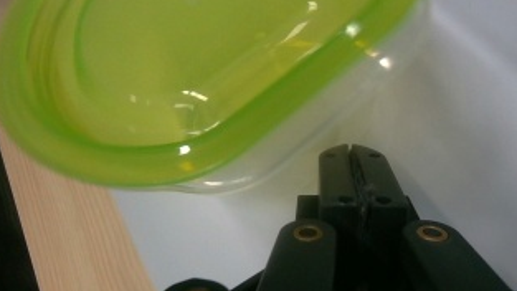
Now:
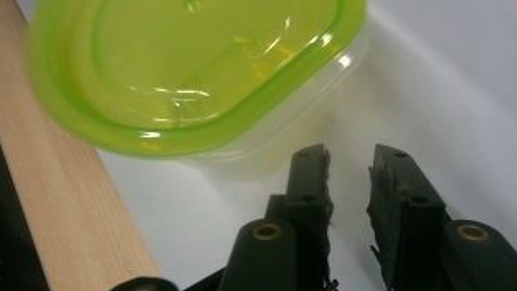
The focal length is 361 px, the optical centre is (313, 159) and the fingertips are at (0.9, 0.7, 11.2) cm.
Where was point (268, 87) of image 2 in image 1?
[288, 82]
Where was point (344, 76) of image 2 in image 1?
[388, 79]
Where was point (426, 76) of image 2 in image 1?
[482, 80]
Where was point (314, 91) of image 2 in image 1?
[351, 94]
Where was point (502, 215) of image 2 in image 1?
out of view
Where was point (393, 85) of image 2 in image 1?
[445, 90]
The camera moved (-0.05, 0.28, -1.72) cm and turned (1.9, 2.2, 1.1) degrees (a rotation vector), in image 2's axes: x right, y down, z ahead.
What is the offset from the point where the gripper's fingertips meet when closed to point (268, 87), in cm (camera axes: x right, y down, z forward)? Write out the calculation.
Match in image 1: (288, 82)
Lens distortion: small
With the camera's turn undone = (288, 82) rotated by (-1.9, -2.2, -1.1) degrees = (273, 95)
Disparity in y = 95 - 87 = 8 px, too small to triangulate
Estimated depth ~ 9.2 cm
Right of the camera = (x - centre x) * depth / focal length = (268 - 313) * 9.2 / 361 = -1.1 cm
Down from the camera = (y - centre y) * depth / focal length = (87 - 159) * 9.2 / 361 = -1.8 cm
Offset = (right, down, depth) - fingertips = (-1.1, -1.8, 9.2) - (0.9, 0.7, 11.2) = (-2.0, -2.5, -2.0) cm
Between the fingers? no
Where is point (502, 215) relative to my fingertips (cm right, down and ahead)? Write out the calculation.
Match in image 1: out of view, so can't triangulate
Estimated depth ~ 13.0 cm
Right of the camera = (x - centre x) * depth / focal length = (502 - 313) * 13.0 / 361 = 6.8 cm
Down from the camera = (y - centre y) * depth / focal length = (215 - 159) * 13.0 / 361 = 2.0 cm
Offset = (right, down, depth) - fingertips = (6.8, 2.0, 13.0) - (0.9, 0.7, 11.2) = (5.9, 1.3, 1.8) cm
Between the fingers? no
